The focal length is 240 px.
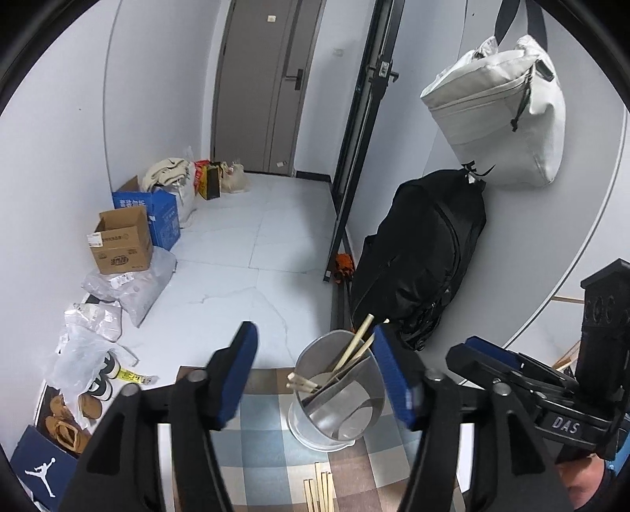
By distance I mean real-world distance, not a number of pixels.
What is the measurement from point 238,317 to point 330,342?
782 millimetres

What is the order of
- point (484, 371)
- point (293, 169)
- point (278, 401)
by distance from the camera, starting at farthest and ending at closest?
1. point (293, 169)
2. point (278, 401)
3. point (484, 371)

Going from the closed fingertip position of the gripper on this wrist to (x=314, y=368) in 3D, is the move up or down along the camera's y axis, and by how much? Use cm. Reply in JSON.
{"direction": "down", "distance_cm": 7.4}

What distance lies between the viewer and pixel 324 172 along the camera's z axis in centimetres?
232.3

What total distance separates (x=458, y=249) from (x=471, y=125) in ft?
0.691

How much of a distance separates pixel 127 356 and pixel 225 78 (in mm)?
2283

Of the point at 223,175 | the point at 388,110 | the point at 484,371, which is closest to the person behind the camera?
the point at 484,371

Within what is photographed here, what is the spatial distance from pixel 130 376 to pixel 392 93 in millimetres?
1581

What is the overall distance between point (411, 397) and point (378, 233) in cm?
52.4

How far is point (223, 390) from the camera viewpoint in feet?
0.229

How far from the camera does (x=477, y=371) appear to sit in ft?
0.366

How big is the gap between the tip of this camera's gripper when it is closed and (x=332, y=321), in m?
0.927

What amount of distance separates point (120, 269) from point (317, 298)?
0.919 m

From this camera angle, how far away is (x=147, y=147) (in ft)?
3.506

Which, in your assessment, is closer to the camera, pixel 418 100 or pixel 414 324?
pixel 414 324

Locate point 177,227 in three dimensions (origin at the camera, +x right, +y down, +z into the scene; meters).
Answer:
(-0.779, -0.236, 1.210)

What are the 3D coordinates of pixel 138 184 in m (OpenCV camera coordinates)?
(-1.006, -0.481, 1.058)

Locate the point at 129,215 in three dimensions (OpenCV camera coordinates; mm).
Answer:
(-795, -229, 801)

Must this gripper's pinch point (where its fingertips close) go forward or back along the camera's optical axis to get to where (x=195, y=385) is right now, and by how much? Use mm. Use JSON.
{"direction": "back", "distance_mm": 63}

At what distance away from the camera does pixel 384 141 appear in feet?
3.218

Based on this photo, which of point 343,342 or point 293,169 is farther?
point 293,169

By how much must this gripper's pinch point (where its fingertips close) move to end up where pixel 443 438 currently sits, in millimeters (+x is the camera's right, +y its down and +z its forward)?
(35, 11, -83)

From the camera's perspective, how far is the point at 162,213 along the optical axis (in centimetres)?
101.4

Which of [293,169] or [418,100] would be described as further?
[293,169]

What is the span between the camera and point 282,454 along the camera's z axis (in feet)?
0.912

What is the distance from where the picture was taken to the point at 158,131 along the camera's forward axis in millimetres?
1127

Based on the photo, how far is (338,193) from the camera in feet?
6.733
